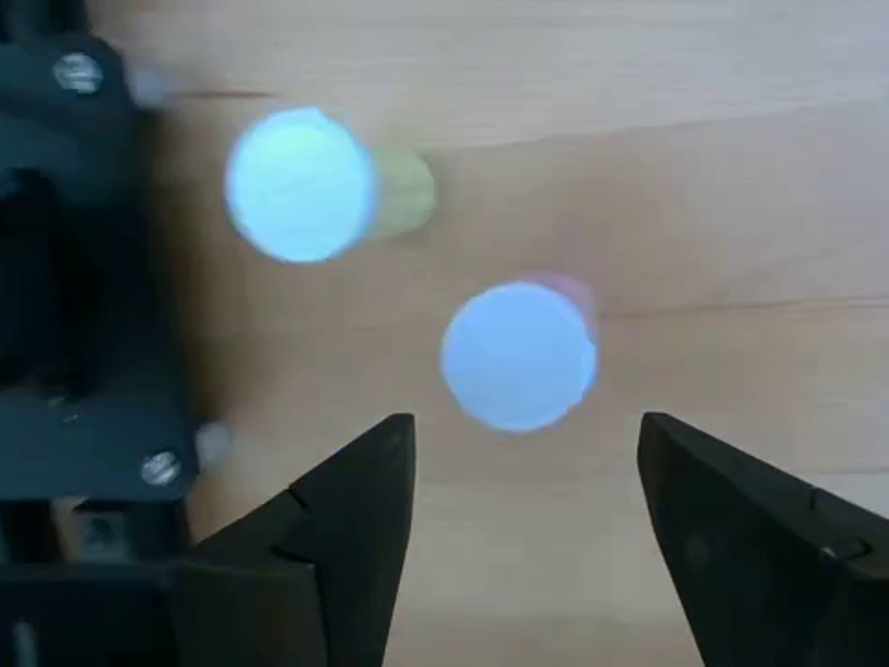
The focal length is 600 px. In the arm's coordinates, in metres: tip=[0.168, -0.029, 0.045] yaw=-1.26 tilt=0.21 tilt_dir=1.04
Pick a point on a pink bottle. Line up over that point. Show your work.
Pink bottle: at (519, 356)
Going straight down, the gripper lands at: (523, 443)
Error right in the picture ~ -0.001 m
Error up in the picture ~ 0.016 m
Picture right, in the arm's axes = (cos(yaw), sin(yaw)) = (cos(-1.26), sin(-1.26)) = (0.306, -0.952)
Picture up, in the arm's axes = (-sin(yaw), cos(yaw)) = (0.952, 0.306)
Move = error right * picture right + error up * picture up = -0.001 * (0.306, -0.952) + 0.016 * (0.952, 0.306) = (0.015, 0.006) m
Goal = tip + move = (0.168, -0.029) + (0.015, 0.006) = (0.183, -0.023) m
Distance to move = sqrt(0.015**2 + 0.006**2) = 0.016 m
Lined up already (within 0.02 m)? 0.016 < 0.02, so yes
